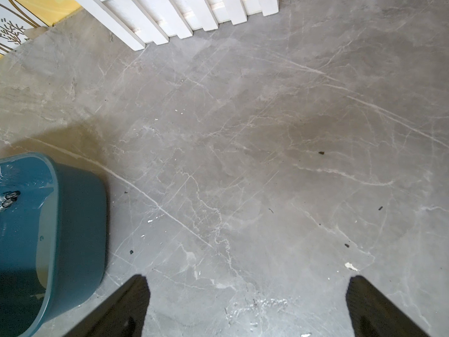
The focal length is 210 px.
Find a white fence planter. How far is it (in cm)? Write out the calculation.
Location: (149, 6)
Edges: (88, 11), (277, 11)
Size in the image = 277 - 88 = 189 px
True size: about 21.1 cm
Depth = focal length * true size / size in the image = 210 * 21.1 / 189 = 23.4 cm
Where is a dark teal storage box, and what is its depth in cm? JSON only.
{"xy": [3, 288], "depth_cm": 28.8}
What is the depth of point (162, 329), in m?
0.221
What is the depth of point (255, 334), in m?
0.195
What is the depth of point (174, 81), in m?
0.274
